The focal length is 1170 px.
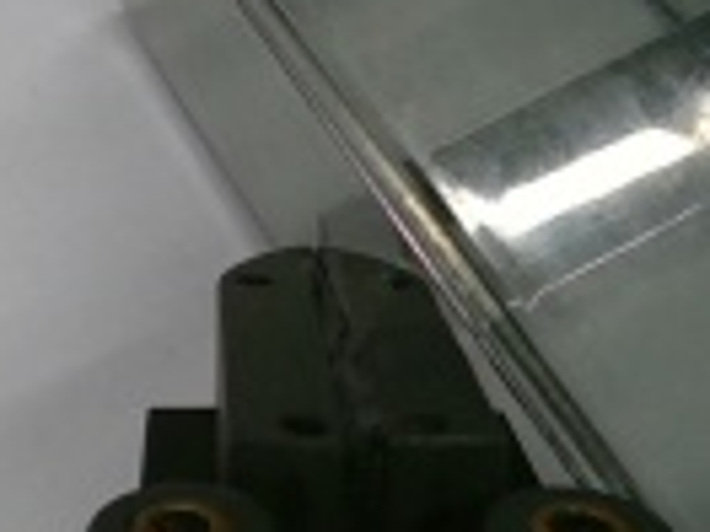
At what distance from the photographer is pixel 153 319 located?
0.14 m

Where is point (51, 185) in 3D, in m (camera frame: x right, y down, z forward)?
(-0.040, -0.010, 0.150)

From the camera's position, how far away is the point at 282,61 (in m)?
0.10

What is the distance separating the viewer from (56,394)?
0.14 meters

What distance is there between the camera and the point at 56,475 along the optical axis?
0.432 ft

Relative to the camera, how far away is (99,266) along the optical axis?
144 mm

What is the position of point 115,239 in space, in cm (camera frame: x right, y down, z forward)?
(-3.1, -0.3, 14.6)

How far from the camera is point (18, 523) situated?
0.13 m

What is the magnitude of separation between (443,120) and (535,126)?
0.01 meters

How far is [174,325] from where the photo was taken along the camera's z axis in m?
0.14

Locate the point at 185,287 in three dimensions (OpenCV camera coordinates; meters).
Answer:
(-0.021, 0.003, 0.143)

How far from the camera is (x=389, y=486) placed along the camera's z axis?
3.13 inches

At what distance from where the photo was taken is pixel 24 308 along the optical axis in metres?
0.14
